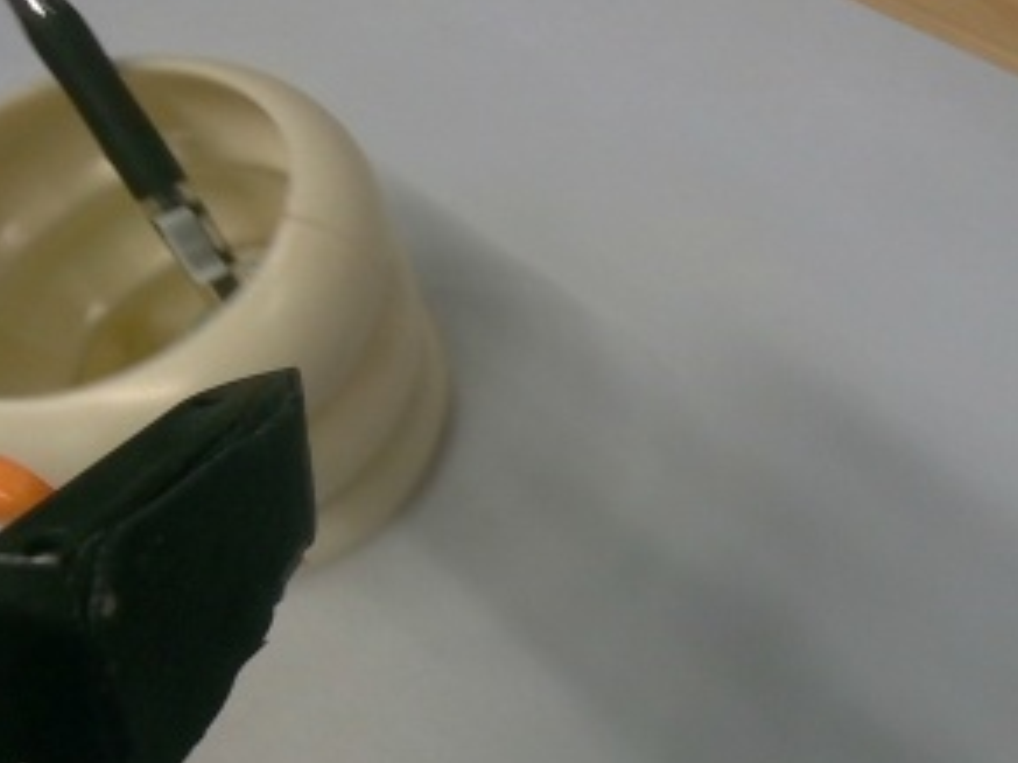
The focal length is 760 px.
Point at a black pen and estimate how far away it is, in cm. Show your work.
Pixel: (61, 36)
Edge pixels: (88, 129), (135, 98)
Apparent span = sqrt((135 - 88)**2 + (129 - 98)**2) = 56 px
Physical span ~ 1.1 cm
Depth = focal length * physical span / apparent span = 760 * 1.1 / 56 = 14.9 cm
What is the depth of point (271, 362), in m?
0.135
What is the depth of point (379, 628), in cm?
20.0
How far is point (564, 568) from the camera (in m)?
0.206
